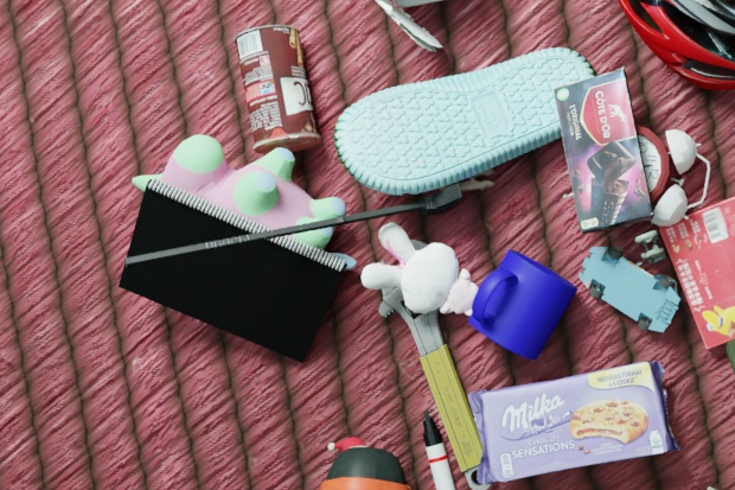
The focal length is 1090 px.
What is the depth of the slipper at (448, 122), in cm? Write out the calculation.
Edges: (334, 140), (595, 74)
Real size across the view ≈ 27.5 cm
Size in pixels = √((595 - 334)² + (140 - 74)²) = 269 px
Distance from the camera = focal length × real size / size in pixels = 1090 × 27.5 / 269 = 111.4 cm
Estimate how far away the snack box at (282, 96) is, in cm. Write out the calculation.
Edges: (272, 24), (295, 150)
Real size across the view ≈ 13.6 cm
Size in pixels = √((295 - 272)² + (150 - 24)²) = 128 px
Distance from the camera = focal length × real size / size in pixels = 1090 × 13.6 / 128 = 115.8 cm
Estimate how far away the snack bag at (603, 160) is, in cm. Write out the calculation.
Edges: (588, 79), (617, 225)
Real size across the view ≈ 14.4 cm
Size in pixels = √((617 - 588)² + (225 - 79)²) = 149 px
Distance from the camera = focal length × real size / size in pixels = 1090 × 14.4 / 149 = 105.3 cm
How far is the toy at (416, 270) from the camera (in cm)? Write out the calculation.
Edges: (362, 268), (470, 314)
Real size across the view ≈ 12.1 cm
Size in pixels = √((470 - 362)² + (314 - 268)²) = 117 px
Distance from the camera = focal length × real size / size in pixels = 1090 × 12.1 / 117 = 112.7 cm
